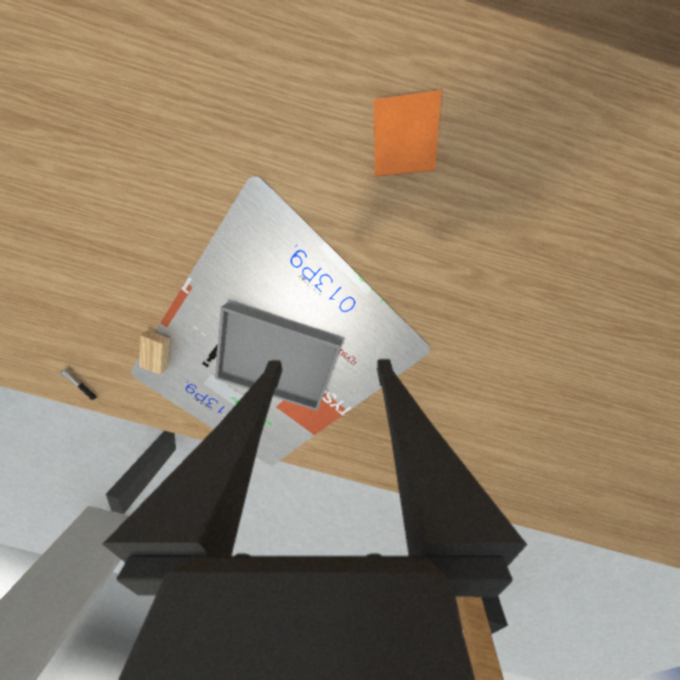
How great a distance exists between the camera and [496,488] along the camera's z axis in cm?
44.4

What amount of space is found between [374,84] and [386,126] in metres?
0.034

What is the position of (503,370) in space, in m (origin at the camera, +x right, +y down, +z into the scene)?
(0.216, 0.041, 0.335)

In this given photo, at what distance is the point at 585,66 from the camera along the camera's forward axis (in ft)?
0.659

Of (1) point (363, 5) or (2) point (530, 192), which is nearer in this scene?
(1) point (363, 5)

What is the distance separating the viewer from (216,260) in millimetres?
305

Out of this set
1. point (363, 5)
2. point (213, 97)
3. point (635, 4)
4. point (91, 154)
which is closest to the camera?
point (363, 5)

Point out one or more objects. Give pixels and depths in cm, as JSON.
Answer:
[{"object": "tray", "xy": [266, 344], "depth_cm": 35.0}, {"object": "tile", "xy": [406, 132], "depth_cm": 22.7}, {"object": "bolt", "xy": [78, 383], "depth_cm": 42.1}, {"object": "block", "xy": [153, 351], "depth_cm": 35.9}]

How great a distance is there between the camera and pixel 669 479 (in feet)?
1.281

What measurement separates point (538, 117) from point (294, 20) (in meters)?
0.219

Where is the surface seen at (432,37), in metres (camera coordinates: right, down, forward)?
(0.074, -0.242, 0.203)

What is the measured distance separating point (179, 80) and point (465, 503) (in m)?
0.377

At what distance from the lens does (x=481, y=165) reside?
237 mm

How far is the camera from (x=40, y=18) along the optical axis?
223 mm

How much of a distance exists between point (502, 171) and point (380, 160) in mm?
114

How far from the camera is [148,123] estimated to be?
0.250 m

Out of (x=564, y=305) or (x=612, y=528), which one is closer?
(x=564, y=305)

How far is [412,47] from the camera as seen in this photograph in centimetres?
20.7
